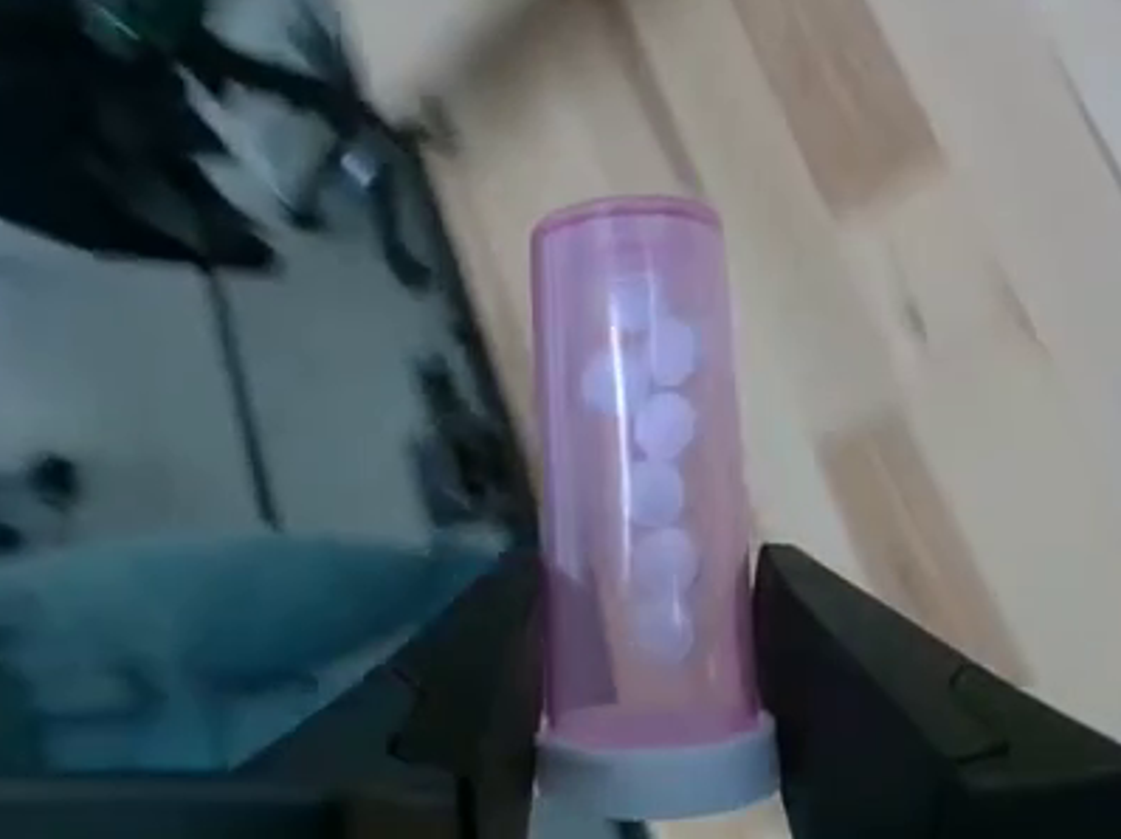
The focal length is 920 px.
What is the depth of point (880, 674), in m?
0.072
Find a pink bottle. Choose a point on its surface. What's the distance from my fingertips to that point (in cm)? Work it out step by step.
Where the fingertips would meet: pixel (645, 591), depth ≈ 10.9 cm
Pink bottle: pixel (626, 485), depth ≈ 9.3 cm
Forward = object depth - fingertip depth = 9.3 - 10.9 = -1.6 cm
Right of the fingertips ≈ -0.3 cm
Down from the fingertips ≈ -1.3 cm
Straight-line distance = √(forward² + right² + down²) = √((-1.6)² + (-0.3)² + (-1.3)²) = 2.1 cm
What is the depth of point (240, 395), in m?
2.206
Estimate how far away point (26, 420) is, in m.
3.064
